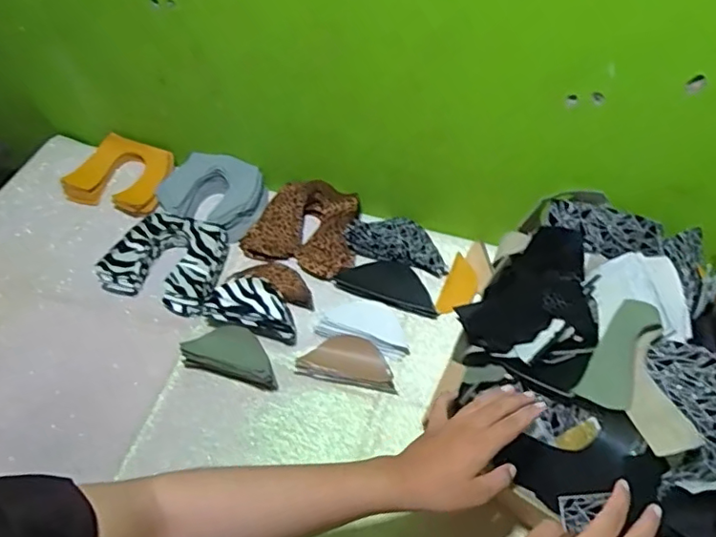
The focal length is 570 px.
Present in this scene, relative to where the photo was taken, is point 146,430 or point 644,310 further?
point 146,430

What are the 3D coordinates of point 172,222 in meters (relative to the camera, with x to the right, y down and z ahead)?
(-0.268, -0.066, 0.825)

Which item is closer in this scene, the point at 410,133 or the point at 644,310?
the point at 644,310

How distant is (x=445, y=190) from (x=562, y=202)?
15.3 centimetres

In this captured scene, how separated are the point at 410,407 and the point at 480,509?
13.6cm

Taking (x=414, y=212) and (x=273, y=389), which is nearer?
(x=273, y=389)

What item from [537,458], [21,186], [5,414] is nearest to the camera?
[537,458]

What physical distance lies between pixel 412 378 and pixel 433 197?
0.827 feet

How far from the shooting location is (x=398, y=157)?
77.6 cm

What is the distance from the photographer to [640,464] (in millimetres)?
508

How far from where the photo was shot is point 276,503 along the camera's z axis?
1.448 ft

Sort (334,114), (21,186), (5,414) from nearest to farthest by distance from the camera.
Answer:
(5,414)
(334,114)
(21,186)

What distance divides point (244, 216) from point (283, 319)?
0.204 meters

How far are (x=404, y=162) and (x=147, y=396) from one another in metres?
0.444

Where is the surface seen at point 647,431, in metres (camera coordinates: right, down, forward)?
(0.265, 0.149, 0.525)

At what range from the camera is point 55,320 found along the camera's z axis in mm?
771

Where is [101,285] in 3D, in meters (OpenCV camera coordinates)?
(-0.349, 0.023, 0.779)

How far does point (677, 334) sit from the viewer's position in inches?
22.31

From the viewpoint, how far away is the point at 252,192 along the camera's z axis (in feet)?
2.784

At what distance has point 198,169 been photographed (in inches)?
34.57

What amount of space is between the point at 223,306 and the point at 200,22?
0.356 metres

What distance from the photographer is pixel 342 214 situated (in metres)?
0.816

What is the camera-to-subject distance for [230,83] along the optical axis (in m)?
0.786
